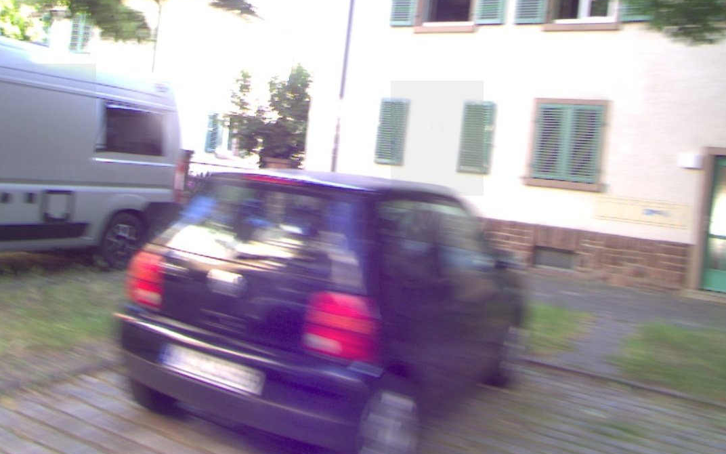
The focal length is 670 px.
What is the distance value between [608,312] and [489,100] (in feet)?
18.1

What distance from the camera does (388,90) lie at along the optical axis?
14083mm

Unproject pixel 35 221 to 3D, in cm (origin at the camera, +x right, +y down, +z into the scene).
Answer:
(-343, -5, 673)

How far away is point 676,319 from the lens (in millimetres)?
8958

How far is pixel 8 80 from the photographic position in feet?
20.8

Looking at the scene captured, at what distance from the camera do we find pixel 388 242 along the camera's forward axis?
331cm

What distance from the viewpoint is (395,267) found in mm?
3458

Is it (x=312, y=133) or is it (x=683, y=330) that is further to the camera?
(x=312, y=133)

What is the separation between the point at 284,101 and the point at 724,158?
9.19 m

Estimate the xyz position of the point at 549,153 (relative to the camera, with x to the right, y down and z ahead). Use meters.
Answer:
(3.41, -1.33, 12.61)

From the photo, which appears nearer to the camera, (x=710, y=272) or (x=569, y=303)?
(x=569, y=303)

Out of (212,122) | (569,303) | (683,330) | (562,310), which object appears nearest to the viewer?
(683,330)

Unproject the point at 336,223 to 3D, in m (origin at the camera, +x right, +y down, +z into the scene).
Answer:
(-0.14, -0.02, 3.33)

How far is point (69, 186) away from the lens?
279 inches

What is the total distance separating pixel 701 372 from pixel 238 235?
446 centimetres

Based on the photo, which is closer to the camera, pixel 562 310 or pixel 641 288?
pixel 562 310

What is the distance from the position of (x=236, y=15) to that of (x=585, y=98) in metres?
8.36

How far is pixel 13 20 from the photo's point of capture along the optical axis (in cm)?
1401

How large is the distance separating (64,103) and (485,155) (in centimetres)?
829

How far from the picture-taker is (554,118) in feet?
41.2

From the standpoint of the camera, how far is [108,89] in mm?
7515

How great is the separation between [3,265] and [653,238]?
10.1 m

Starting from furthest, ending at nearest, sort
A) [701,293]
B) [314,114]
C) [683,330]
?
1. [314,114]
2. [701,293]
3. [683,330]
